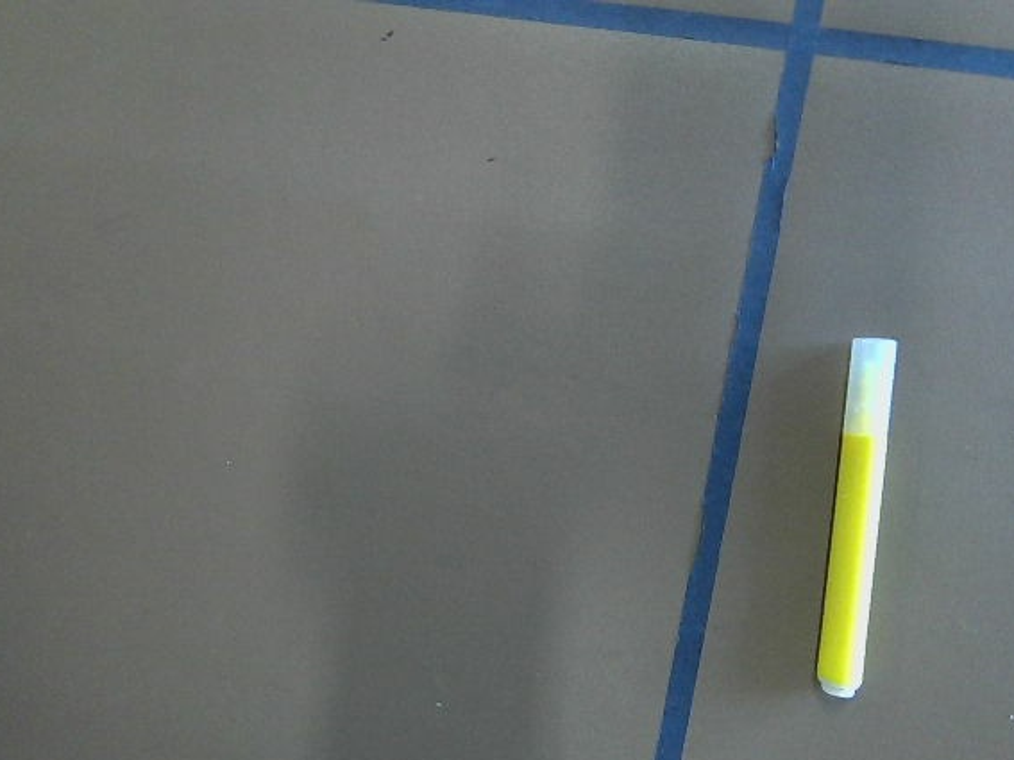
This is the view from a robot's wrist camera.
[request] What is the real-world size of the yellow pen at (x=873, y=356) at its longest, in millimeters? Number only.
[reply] 133
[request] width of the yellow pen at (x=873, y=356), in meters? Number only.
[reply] 0.016
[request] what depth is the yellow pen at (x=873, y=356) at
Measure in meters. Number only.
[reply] 0.301
